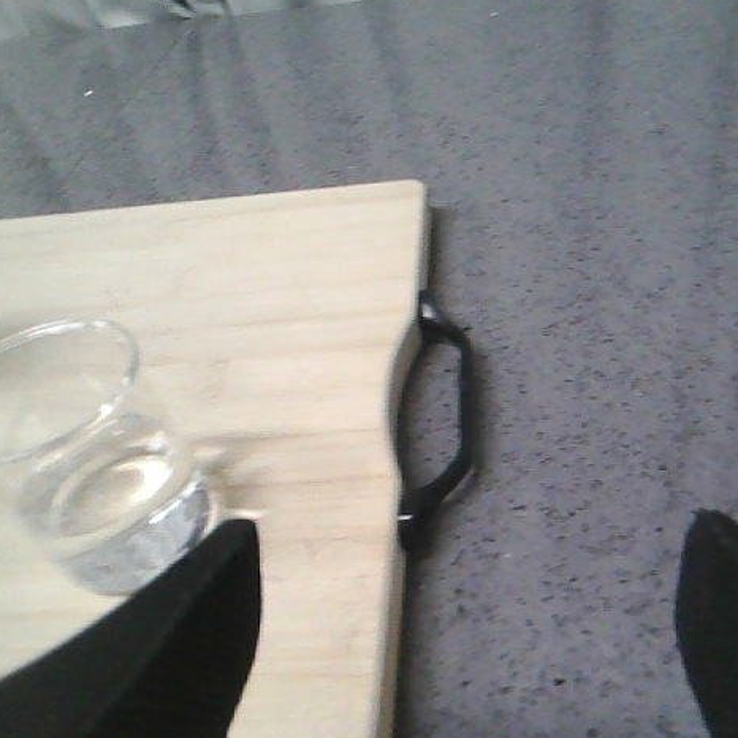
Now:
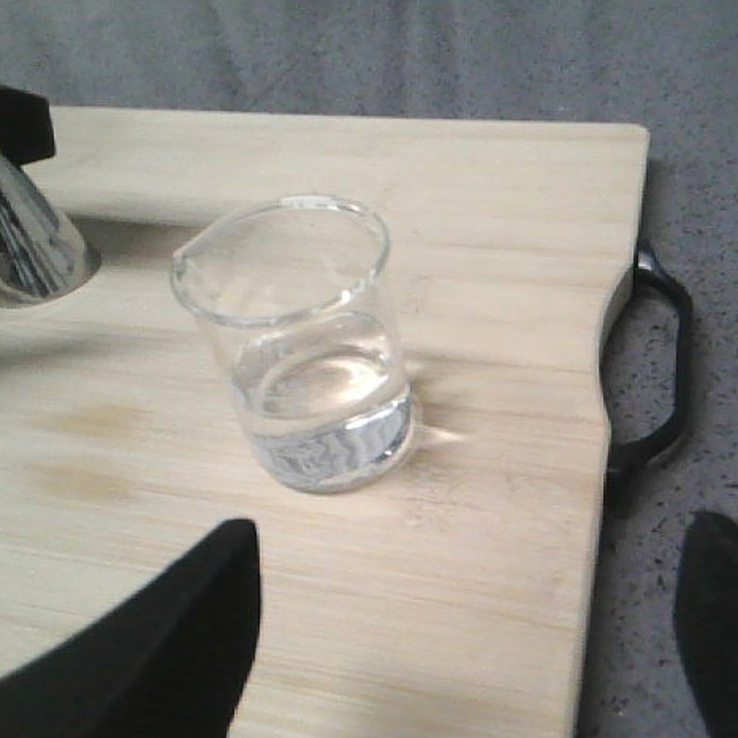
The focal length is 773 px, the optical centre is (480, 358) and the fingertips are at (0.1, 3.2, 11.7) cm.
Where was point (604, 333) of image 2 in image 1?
[394, 387]
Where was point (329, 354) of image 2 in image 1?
[119, 458]
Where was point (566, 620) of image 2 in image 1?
[364, 667]
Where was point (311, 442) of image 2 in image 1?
[118, 546]
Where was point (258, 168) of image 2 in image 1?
[49, 272]
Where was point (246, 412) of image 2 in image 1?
[45, 532]
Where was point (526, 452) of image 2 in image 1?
[323, 516]
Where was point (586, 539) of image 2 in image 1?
[381, 588]
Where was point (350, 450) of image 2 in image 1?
[159, 542]
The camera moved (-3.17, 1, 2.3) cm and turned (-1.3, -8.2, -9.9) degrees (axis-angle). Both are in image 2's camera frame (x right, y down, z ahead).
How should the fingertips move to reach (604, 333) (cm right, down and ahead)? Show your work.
Match in image 1: (394, 387)
Lens distortion: small
Corrected for the turn = (394, 387) rotated by (1.3, 8.2, 9.9) degrees = (502, 364)
Disparity in x = 502 - 604 = -102 px
Pixels from centre = 502 - 480 = 22 px
Depth = (focal length × move right - pixels from centre × move ahead) / disparity = (773 × (-3.17) - 22 × 2.3) / (-102) = (-2450.41 - 50.6) / (-102) = -2501.01 / (-102) = 24.5 cm
Right of the camera = (x - centre x) × depth / focal length = (604 - 480) × 24.5 / 773 = 3.9 cm
Down from the camera = (y - centre y) × depth / focal length = (333 - 358) × 24.5 / 773 = -0.8 cm
From the fingertips = (right, down, depth) - fingertips = (3.9, -0.8, 24.5) - (0.1, 3.2, 11.7) = (3.8, -4.0, 12.8) cm
If I closed now, would that point be between the fingertips? no
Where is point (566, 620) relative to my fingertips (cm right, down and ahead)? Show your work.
Match in image 1: (364, 667)
Lens distortion: small
Corrected for the turn = (364, 667) rotated by (1.3, 8.2, 9.9) degrees = (427, 628)
Disparity in x = 427 - 566 = -139 px
Pixels from centre = 427 - 480 = -53 px
Depth = (focal length × move right - pixels from centre × move ahead) / disparity = (773 × (-3.17) - (-53) × 2.3) / (-139) = (-2450.41 - (-121.9)) / (-139) = -2328.51 / (-139) = 16.8 cm
Right of the camera = (x - centre x) × depth / focal length = (566 - 480) × 16.8 / 773 = 1.9 cm
Down from the camera = (y - centre y) × depth / focal length = (620 - 358) × 16.8 / 773 = 5.7 cm
From the fingertips = (right, down, depth) - fingertips = (1.9, 5.7, 16.8) - (0.1, 3.2, 11.7) = (1.8, 2.5, 5.1) cm
If I closed now, would that point be between the fingertips? no
